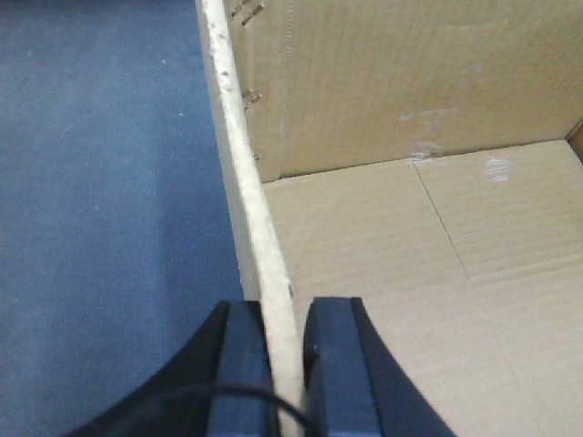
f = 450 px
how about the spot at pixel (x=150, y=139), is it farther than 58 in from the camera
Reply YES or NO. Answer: NO
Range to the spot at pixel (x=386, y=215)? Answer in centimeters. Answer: 33.4 cm
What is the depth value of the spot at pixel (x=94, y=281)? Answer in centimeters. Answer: 46.7 cm
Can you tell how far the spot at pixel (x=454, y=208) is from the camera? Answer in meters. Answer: 0.343 m
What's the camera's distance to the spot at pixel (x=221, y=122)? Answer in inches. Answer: 5.0 in
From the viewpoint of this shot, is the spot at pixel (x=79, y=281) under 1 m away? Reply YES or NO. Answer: YES
